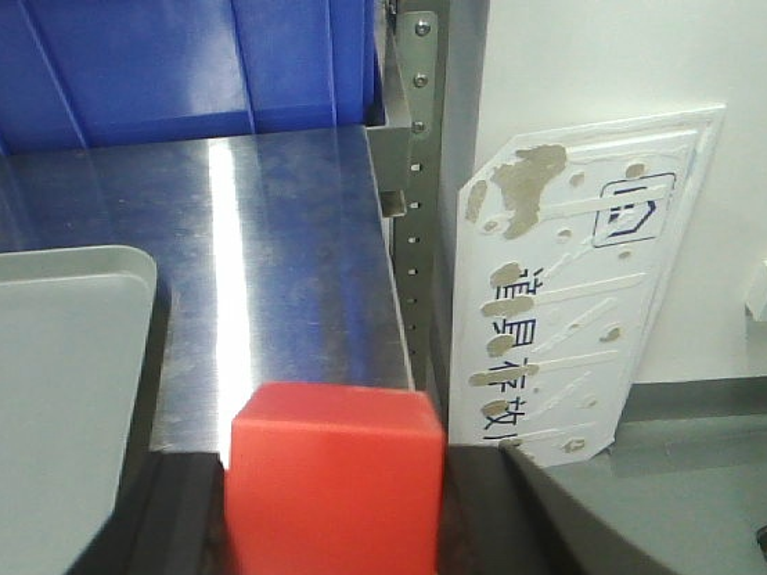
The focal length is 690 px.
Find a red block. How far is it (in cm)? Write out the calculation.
Position in the image: (332, 500)
Opposite edges: (224, 502), (438, 519)
Size in pixels = √((438 - 224)² + (519 - 502)²) = 215 px
Physical size ≈ 3.1 cm
Depth = focal length × physical size / size in pixels = 690 × 3.1 / 215 = 9.9 cm
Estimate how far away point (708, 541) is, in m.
1.12
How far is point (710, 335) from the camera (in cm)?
106.8
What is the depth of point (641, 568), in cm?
7.6
